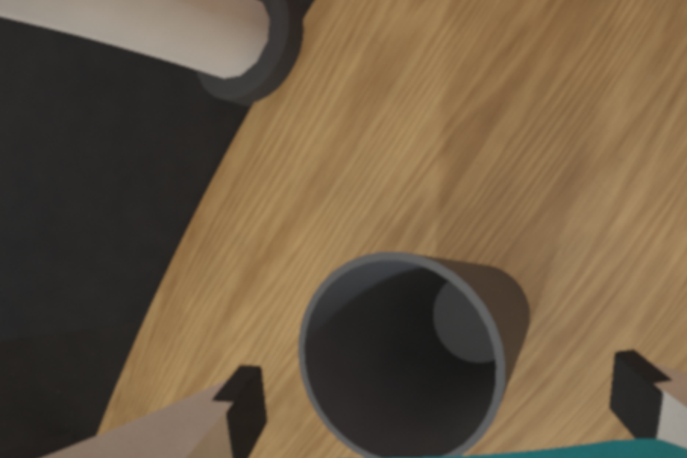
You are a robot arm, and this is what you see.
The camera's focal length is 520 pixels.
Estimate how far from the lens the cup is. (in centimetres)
about 25.4 cm
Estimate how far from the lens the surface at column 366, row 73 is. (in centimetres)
about 31.5 cm
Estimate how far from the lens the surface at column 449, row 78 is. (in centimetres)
about 29.0 cm
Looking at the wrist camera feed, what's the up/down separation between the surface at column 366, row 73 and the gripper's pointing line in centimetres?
12.2 cm up
